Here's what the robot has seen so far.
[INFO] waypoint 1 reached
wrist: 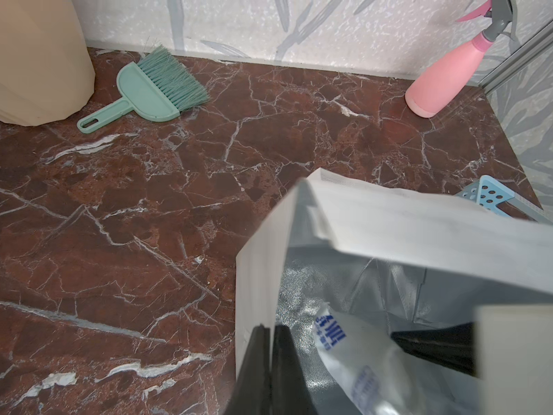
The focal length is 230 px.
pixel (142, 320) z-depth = 28.5 centimeters
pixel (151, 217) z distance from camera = 32.7 centimeters
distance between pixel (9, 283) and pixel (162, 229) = 17.2 centimeters
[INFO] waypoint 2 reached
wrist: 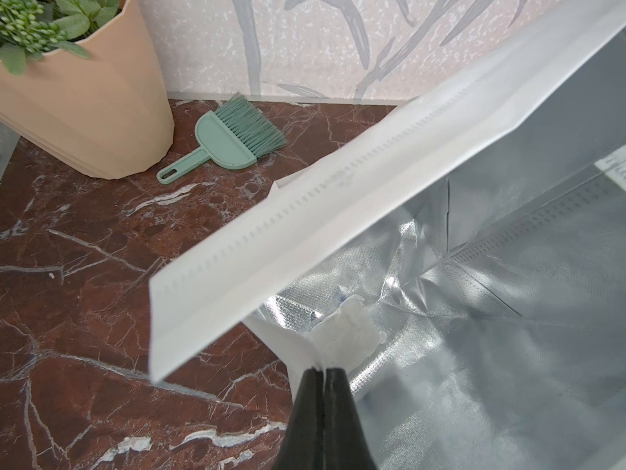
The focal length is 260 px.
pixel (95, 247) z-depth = 35.6 centimeters
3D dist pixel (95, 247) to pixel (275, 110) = 33.7 centimeters
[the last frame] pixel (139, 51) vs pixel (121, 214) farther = pixel (121, 214)
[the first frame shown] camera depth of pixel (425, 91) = 49.9 centimeters
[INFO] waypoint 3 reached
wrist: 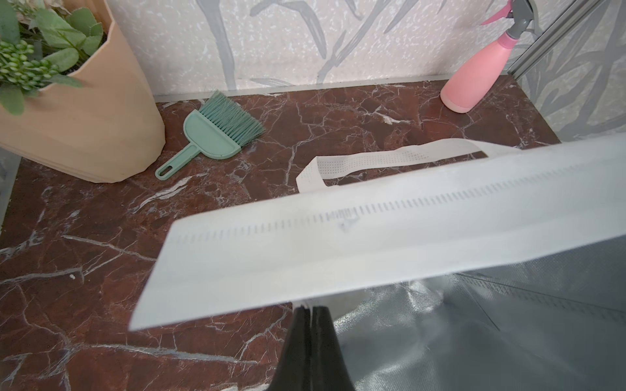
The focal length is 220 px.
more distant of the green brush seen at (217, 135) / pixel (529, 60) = pixel (529, 60)
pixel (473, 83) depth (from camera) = 47.7 centimeters
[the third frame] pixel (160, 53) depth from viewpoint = 39.6 centimeters
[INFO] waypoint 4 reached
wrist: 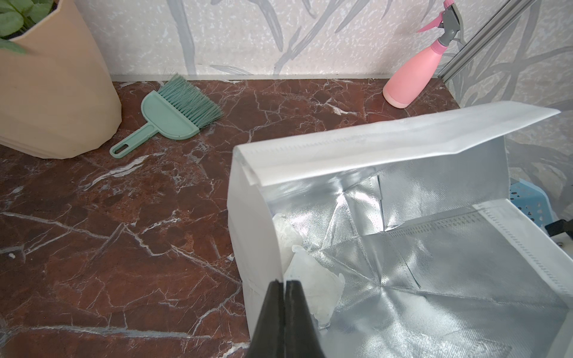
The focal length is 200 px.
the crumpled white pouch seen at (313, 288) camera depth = 30.3 centimeters
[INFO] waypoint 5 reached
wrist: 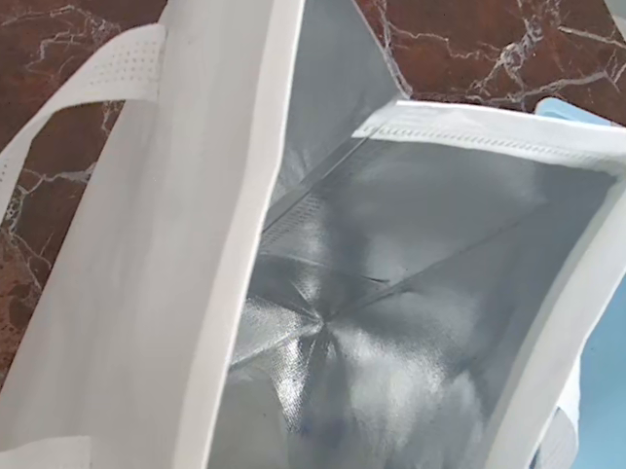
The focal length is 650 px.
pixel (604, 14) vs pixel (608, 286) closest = pixel (608, 286)
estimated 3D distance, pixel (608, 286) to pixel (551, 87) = 46.0 centimeters
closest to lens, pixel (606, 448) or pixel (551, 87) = pixel (606, 448)
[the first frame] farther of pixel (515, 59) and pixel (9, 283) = pixel (515, 59)
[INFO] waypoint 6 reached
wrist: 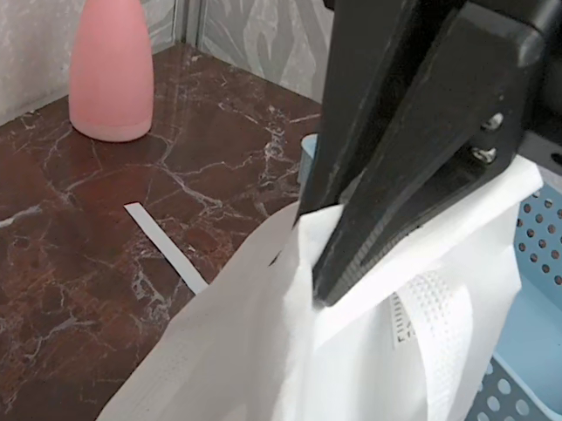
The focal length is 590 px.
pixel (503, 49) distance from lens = 14.3 centimeters
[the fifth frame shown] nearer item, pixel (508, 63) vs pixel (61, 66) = pixel (61, 66)
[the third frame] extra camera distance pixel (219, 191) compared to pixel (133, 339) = 9.3 centimeters
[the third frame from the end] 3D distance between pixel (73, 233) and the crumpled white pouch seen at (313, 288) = 35.6 centimeters
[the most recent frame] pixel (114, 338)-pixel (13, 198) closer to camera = pixel (114, 338)
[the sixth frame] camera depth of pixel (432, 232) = 17.4 centimeters
